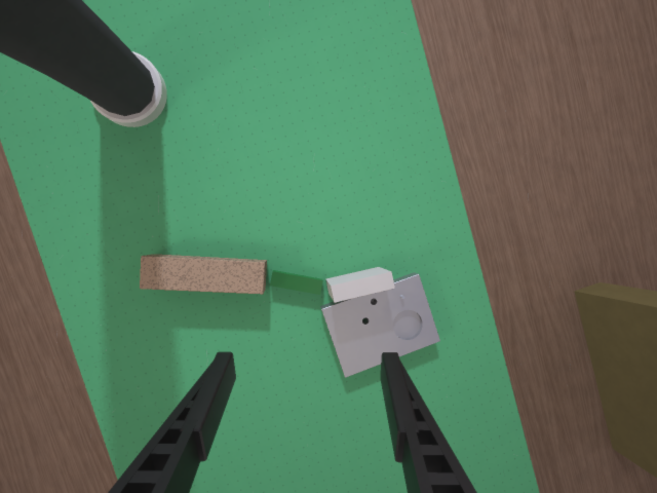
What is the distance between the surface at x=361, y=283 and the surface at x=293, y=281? 9.6 cm
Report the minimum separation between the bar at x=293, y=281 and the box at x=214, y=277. 0.7 cm
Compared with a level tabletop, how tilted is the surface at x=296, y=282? 0°
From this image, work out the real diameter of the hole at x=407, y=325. 4.3 cm
